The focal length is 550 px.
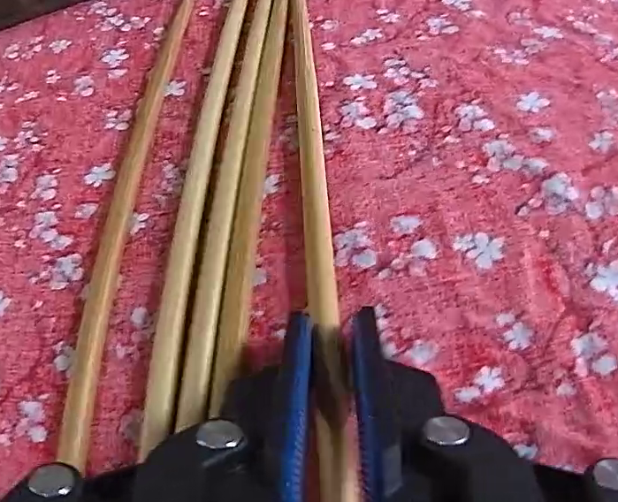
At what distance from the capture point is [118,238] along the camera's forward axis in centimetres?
15.0

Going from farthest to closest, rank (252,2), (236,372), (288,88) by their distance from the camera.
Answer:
(252,2), (288,88), (236,372)

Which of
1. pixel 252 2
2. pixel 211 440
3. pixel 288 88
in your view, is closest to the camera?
pixel 211 440

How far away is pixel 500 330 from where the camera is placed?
0.124 metres

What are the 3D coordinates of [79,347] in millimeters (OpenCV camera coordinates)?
(-60, 26, 133)

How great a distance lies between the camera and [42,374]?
0.135 metres

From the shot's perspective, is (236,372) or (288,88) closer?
(236,372)

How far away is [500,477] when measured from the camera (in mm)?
70

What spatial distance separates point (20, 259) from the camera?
0.156m

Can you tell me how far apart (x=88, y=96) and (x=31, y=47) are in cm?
6.9

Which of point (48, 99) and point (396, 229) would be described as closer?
point (396, 229)

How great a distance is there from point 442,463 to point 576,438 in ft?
0.172

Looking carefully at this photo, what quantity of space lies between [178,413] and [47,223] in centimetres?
8.1

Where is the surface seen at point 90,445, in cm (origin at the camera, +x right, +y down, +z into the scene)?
(-5.4, 5.0, 12.3)

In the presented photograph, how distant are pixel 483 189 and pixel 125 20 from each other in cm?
17.3

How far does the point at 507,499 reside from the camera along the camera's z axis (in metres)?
0.065

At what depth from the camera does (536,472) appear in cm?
7.7

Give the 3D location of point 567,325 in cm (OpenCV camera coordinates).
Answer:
(6.2, 1.9, 12.2)

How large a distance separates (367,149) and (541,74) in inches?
2.68

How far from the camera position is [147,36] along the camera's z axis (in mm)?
212

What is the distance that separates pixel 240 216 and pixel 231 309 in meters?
0.027

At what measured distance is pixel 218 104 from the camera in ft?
0.566

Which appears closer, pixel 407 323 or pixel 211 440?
pixel 211 440
